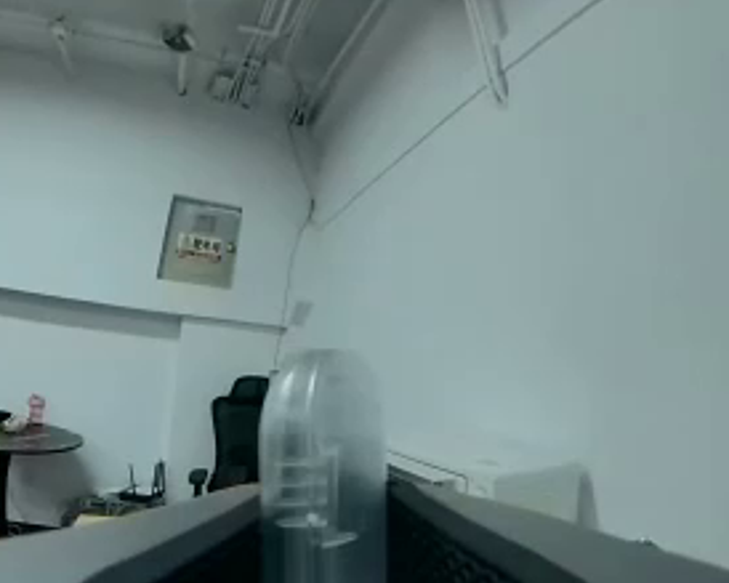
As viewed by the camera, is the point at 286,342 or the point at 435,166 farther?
the point at 286,342

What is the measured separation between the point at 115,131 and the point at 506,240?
2464 mm

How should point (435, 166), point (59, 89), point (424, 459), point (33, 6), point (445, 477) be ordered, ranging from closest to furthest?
1. point (445, 477)
2. point (424, 459)
3. point (435, 166)
4. point (33, 6)
5. point (59, 89)

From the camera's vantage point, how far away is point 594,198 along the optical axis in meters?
0.830

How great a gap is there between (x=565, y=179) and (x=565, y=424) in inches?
22.62

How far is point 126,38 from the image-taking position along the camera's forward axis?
6.261 ft

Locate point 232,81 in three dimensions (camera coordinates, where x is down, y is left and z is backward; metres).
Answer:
(-1.405, 0.867, -2.416)

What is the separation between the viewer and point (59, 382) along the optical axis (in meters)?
1.949

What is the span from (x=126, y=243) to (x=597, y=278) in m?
2.387

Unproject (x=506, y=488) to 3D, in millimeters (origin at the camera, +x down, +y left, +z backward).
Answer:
(337, -246, -628)

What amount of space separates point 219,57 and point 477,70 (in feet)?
5.639

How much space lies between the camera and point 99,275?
2.084 metres

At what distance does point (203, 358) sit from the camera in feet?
7.495

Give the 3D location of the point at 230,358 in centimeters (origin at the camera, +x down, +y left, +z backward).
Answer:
(40.7, 82.0, -235.0)

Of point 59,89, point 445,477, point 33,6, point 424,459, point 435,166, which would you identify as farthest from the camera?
point 59,89

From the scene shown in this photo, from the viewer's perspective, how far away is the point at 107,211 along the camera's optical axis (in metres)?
2.153

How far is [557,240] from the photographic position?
0.912 metres

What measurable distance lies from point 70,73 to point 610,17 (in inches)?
112.67

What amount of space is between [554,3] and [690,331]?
962 millimetres

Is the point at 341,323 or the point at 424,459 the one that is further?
the point at 341,323

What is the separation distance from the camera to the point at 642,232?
71.8cm

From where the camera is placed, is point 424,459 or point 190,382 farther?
point 190,382

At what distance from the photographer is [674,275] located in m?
0.649
